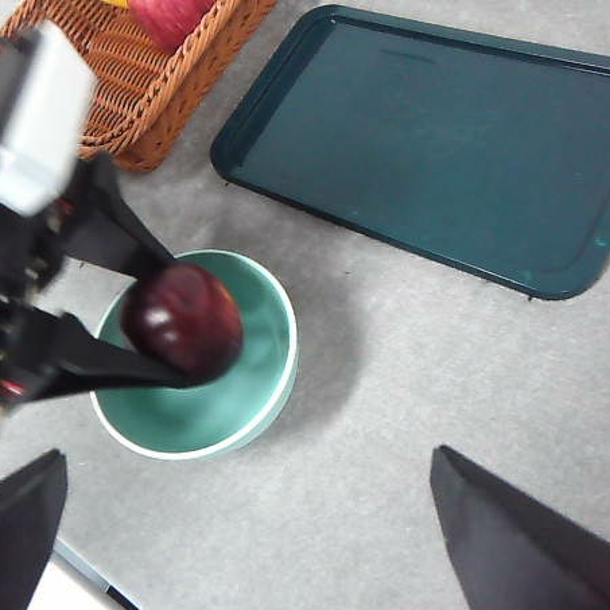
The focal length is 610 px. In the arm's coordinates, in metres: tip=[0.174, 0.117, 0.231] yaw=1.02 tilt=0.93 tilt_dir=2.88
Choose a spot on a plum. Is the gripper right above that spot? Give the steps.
Plum: at (187, 319)
Spot straight below the gripper: (399, 579)
Offset right in the picture ≈ -0.073 m
Offset up in the picture ≈ 0.105 m
Picture right, in the arm's axes = (cos(yaw), sin(yaw)) = (cos(1.02), sin(1.02)) = (0.523, 0.852)
Picture up, in the arm's axes = (-sin(yaw), cos(yaw)) = (-0.852, 0.523)
Move = offset right × picture right + offset up × picture up = -0.073 × (0.523, 0.852) + 0.105 × (-0.852, 0.523) = (-0.128, -0.007) m
New position = tip + move = (0.174, 0.117) + (-0.128, -0.007) = (0.046, 0.110) m
Length of the move = √((-0.128)² + (-0.007)²) = 0.128 m
Lined up (within 0.02 m)? 0.128 ≥ 0.02, so no
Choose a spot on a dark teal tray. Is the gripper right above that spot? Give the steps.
Dark teal tray: at (454, 135)
Spot straight below the gripper: (399, 579)
Offset right in the picture ≈ 0.066 m
Offset up in the picture ≈ 0.256 m
Picture right, in the arm's axes = (cos(yaw), sin(yaw)) = (cos(1.02), sin(1.02)) = (0.523, 0.852)
Picture up, in the arm's axes = (-sin(yaw), cos(yaw)) = (-0.852, 0.523)
Move = offset right × picture right + offset up × picture up = 0.066 × (0.523, 0.852) + 0.256 × (-0.852, 0.523) = (-0.184, 0.190) m
New position = tip + move = (0.174, 0.117) + (-0.184, 0.190) = (-0.010, 0.307) m
Length of the move = √((-0.184)² + 0.190²) = 0.264 m
Lined up (within 0.02 m)? 0.264 ≥ 0.02, so no
